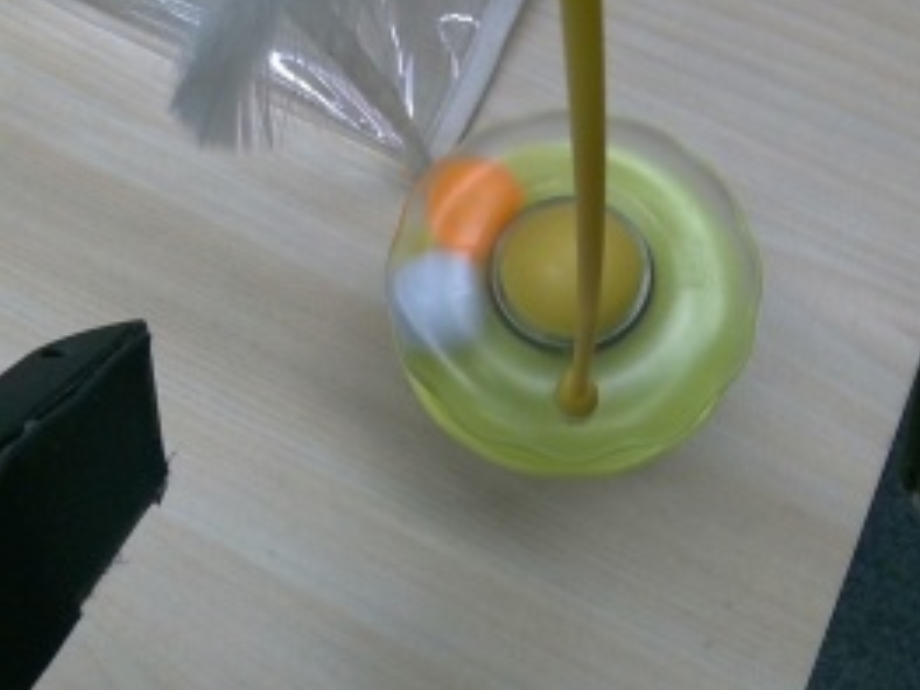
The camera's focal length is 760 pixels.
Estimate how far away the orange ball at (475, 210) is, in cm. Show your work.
Real size ≈ 2.4 cm
Edges: (475, 159), (475, 257)
Size in pixels = 257 − 159 = 98 px
Depth = focal length × real size ÷ size in pixels = 760 × 2.4 ÷ 98 = 18.6 cm
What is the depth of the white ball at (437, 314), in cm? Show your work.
Real size ≈ 2.2 cm
Edges: (437, 253), (437, 348)
Size in pixels = 348 − 253 = 95 px
Depth = focal length × real size ÷ size in pixels = 760 × 2.2 ÷ 95 = 17.6 cm
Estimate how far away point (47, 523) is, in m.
0.068
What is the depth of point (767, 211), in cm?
23.2
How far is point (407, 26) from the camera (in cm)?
24.3
